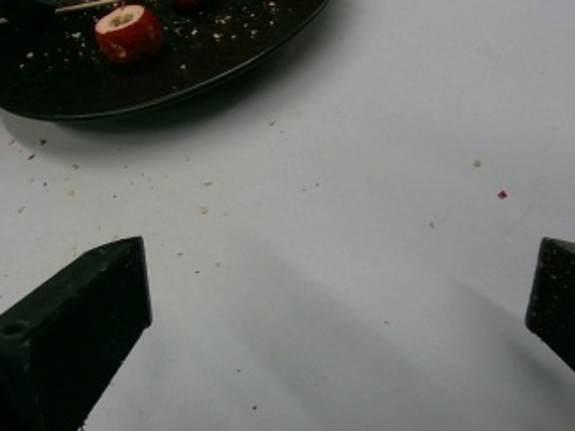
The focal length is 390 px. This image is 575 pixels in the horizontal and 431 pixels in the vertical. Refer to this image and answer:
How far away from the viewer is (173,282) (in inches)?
5.38

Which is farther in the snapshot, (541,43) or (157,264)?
(541,43)

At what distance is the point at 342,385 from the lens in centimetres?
10.7

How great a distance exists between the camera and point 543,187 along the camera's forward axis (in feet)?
0.416

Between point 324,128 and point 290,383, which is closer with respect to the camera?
point 290,383

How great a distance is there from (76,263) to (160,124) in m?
0.125

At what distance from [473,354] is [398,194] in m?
0.057

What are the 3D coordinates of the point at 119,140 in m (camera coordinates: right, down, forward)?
(-0.079, -0.035, 0.186)

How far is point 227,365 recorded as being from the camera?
11.7 cm

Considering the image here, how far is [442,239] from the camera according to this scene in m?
0.124

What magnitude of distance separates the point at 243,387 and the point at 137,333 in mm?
43

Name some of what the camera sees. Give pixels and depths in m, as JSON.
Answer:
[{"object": "white worktop", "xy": [424, 108], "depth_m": 0.158}]

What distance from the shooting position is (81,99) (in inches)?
7.08

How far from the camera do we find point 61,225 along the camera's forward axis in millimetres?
163

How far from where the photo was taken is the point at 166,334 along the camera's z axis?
12.6 centimetres

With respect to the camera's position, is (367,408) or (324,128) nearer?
(367,408)

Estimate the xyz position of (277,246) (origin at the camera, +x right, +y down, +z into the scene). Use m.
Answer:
(-0.003, 0.011, 0.136)

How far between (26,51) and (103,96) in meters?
0.085
